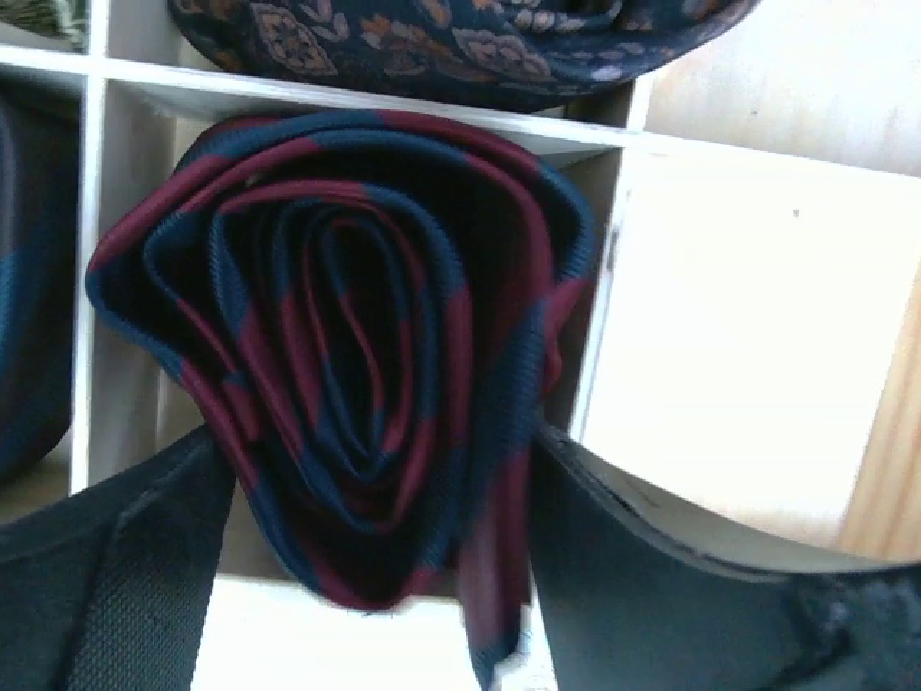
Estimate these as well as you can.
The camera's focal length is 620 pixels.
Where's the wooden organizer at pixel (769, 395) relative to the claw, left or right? Right
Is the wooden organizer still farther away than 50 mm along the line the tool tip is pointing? No
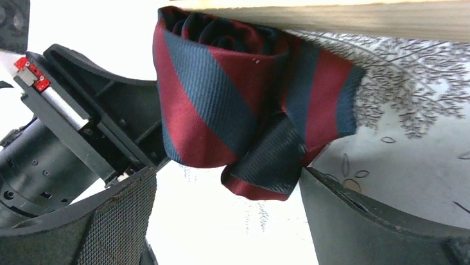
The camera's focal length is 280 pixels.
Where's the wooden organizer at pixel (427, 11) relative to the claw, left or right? Right
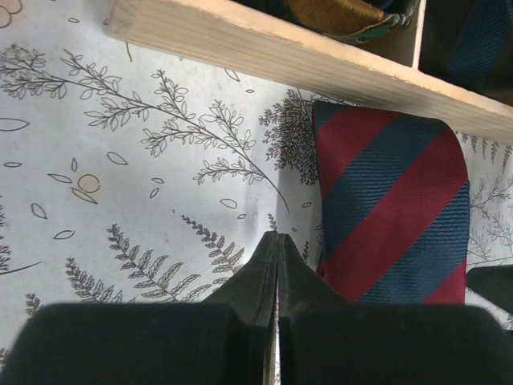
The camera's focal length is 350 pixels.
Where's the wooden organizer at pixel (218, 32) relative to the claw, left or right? Left
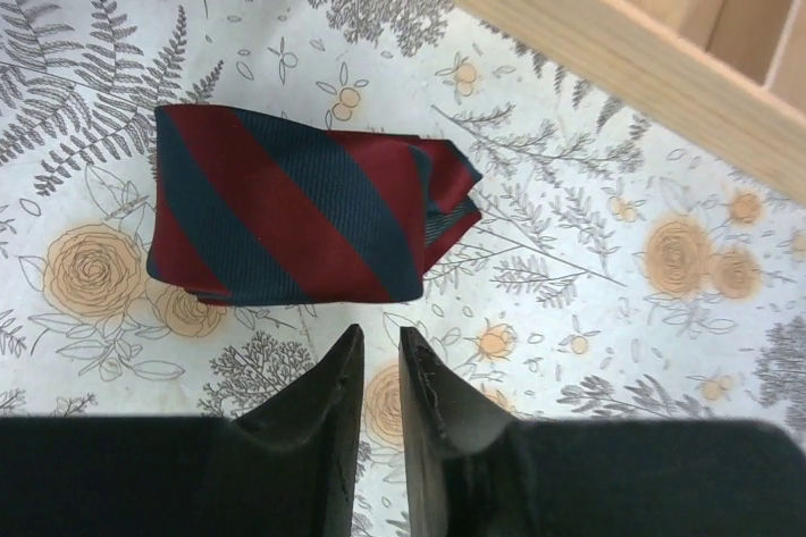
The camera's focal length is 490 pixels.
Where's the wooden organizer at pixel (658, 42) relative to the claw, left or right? Right
